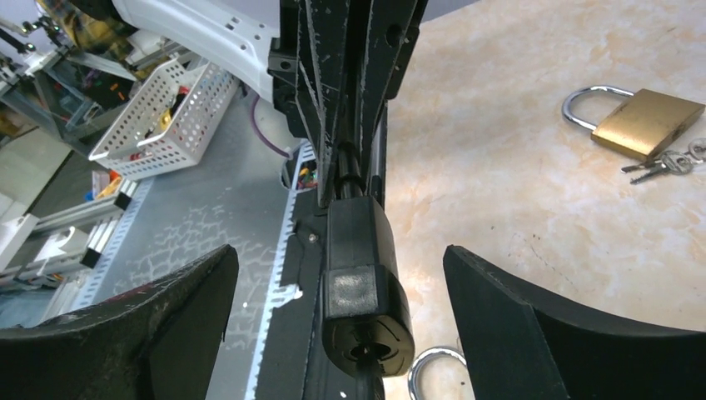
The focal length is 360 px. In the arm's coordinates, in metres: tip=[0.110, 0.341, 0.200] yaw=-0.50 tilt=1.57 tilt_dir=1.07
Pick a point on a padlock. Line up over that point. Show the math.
Padlock: pixel (653, 117)
Where the gripper would land: (445, 371)
Gap right in the picture ≈ 0.214 m
Gap up in the picture ≈ 0.171 m
Picture right, in the arm's axes = (cos(yaw), sin(yaw)) = (cos(-0.50), sin(-0.50)) = (0.878, -0.479)
Picture up, in the arm's axes = (-sin(yaw), cos(yaw)) = (0.479, 0.878)
Move = gap right × picture right + gap up × picture up = 0.214 × (0.878, -0.479) + 0.171 × (0.479, 0.878) = (0.270, 0.048) m
Goal = tip + move = (0.110, 0.341) + (0.270, 0.048) = (0.380, 0.389) m
Length of the move = √(0.270² + 0.048²) = 0.274 m
Already lined up (within 0.02 m)? 0.274 ≥ 0.02, so no
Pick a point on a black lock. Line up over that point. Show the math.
Black lock: pixel (364, 300)
Where the gripper would land: (445, 371)
Gap right in the picture ≈ 0.020 m, ignoring height (the point only appears left of the landing spot because of the viewpoint)
Gap up in the picture ≈ -0.038 m, ignoring height (the point only appears above the landing spot because of the viewpoint)
Picture right, in the arm's axes = (cos(yaw), sin(yaw)) = (cos(-0.50), sin(-0.50)) = (0.878, -0.479)
Picture up, in the arm's axes = (-sin(yaw), cos(yaw)) = (0.479, 0.878)
Move = gap right × picture right + gap up × picture up = 0.020 × (0.878, -0.479) + (-0.038) × (0.479, 0.878) = (-0.001, -0.043) m
Goal = tip + move = (0.110, 0.341) + (-0.001, -0.043) = (0.109, 0.298) m
Length of the move = √((-0.001)² + (-0.043)²) = 0.043 m
Already lined up (within 0.02 m)? 0.043 ≥ 0.02, so no
